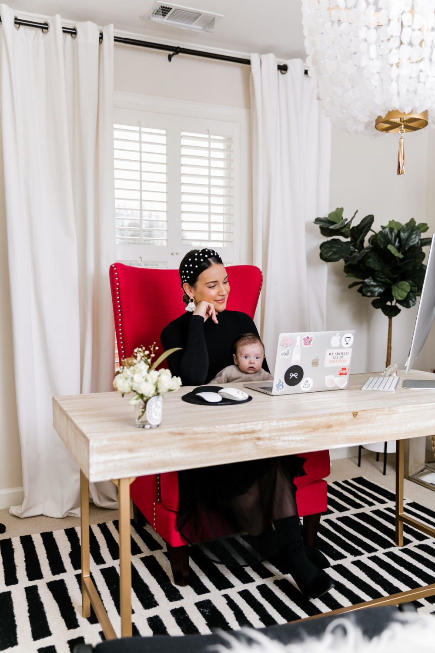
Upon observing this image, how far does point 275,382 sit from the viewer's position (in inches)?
63.0

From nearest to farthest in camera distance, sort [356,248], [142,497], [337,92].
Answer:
1. [337,92]
2. [142,497]
3. [356,248]

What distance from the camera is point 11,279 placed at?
2.46m

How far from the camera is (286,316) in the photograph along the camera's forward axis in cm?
311

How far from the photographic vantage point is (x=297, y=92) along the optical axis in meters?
3.01

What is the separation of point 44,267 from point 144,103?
110cm

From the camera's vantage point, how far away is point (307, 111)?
3.07m

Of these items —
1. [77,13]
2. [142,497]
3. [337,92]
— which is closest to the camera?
[337,92]

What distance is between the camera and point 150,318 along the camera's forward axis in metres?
2.43

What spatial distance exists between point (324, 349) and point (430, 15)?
997 mm

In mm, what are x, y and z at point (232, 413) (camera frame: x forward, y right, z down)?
(1407, 43, 243)

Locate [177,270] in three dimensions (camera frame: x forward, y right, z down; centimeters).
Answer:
(255, -20, -28)

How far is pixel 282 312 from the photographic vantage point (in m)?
3.10

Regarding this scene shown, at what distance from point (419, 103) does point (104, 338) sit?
1811mm

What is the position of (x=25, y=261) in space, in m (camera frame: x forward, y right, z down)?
(2.48, -0.95, -0.32)

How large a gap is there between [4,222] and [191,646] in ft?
7.86

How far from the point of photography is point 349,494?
279 centimetres

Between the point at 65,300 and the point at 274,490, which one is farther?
the point at 65,300

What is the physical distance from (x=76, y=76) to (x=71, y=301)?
1145 mm

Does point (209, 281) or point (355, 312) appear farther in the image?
point (355, 312)

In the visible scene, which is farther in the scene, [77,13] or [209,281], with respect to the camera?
[77,13]

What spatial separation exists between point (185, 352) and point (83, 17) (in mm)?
1872

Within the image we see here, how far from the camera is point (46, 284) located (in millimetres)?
2547
